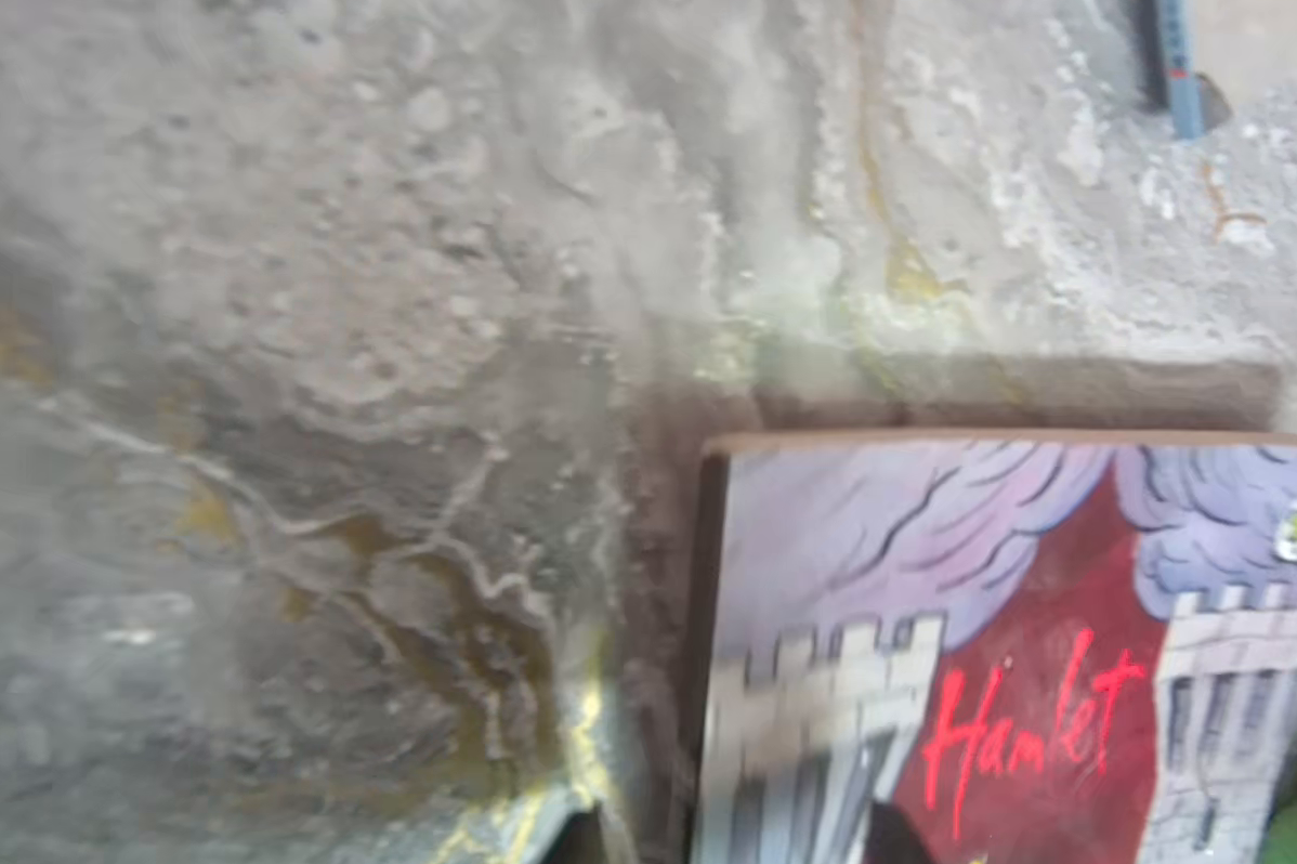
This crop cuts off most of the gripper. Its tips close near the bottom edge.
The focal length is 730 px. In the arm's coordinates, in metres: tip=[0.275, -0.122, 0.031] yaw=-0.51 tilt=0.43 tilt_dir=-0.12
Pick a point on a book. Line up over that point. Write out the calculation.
Book: pixel (1008, 627)
Going straight down, the gripper lands at: (714, 792)
Offset right in the image ~ 0.049 m
Offset up in the image ~ 0.015 m
Image right, in the arm's axes = (cos(yaw), sin(yaw)) = (cos(-0.51), sin(-0.51)) = (0.873, -0.488)
Image up, in the arm's axes = (-sin(yaw), cos(yaw)) = (0.488, 0.873)
Move = offset right * image right + offset up * image up = 0.049 * (0.873, -0.488) + 0.015 * (0.488, 0.873) = (0.050, -0.011) m
New position = tip + move = (0.275, -0.122) + (0.050, -0.011) = (0.325, -0.133) m
Length of the move = sqrt(0.050**2 + (-0.011)**2) = 0.051 m
Already lined up (within 0.02 m)? 0.051 >= 0.02, so no
